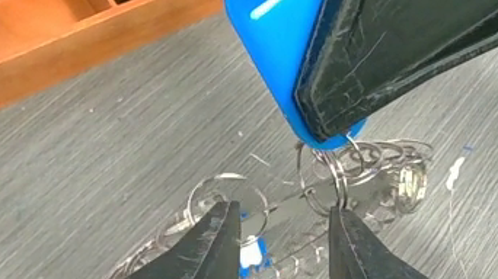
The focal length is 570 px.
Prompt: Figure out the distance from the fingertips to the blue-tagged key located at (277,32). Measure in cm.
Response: 5.4 centimetres

